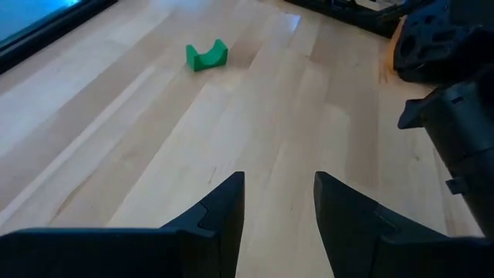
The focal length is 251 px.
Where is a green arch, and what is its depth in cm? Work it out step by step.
Position in the image: (207, 55)
Opposite edges: (186, 59), (228, 50)
Size in pixels = √((228 - 186)² + (59 - 50)²) = 43 px
True size ≈ 6.9 cm
Depth = focal length × true size / size in pixels = 251 × 6.9 / 43 = 40.3 cm
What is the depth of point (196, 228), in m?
0.060
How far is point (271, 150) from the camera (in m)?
0.341
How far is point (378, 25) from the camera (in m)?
0.579
